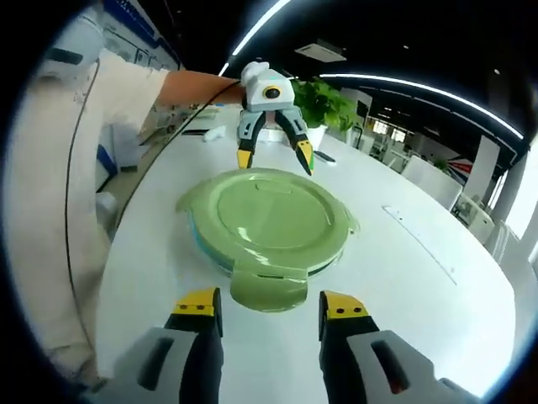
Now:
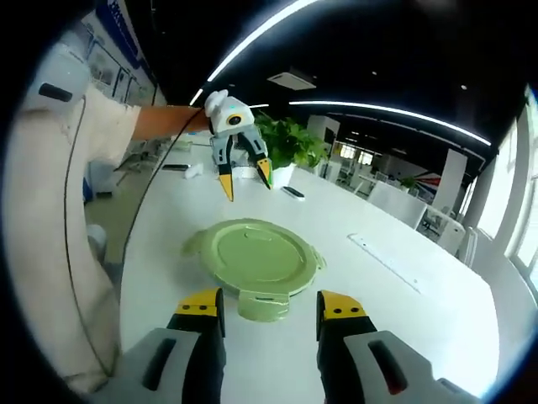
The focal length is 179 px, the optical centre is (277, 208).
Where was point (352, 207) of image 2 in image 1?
[386, 179]
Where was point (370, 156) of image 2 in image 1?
[402, 134]
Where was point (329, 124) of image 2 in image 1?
[361, 98]
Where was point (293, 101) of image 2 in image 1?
[323, 73]
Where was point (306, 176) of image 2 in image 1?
[338, 144]
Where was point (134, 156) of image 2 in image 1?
[160, 130]
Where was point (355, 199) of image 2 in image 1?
[389, 172]
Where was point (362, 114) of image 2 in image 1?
[395, 90]
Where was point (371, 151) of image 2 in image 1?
[403, 129]
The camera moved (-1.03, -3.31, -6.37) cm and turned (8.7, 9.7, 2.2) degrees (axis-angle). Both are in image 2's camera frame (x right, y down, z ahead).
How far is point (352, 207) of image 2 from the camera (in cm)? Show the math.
Same point in image 1: (386, 179)
Lens distortion: too large to triangulate
Estimated depth: about 84.1 cm
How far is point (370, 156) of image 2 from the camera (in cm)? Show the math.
Same point in image 1: (402, 134)
Lens distortion: too large to triangulate
Estimated depth: about 529.1 cm
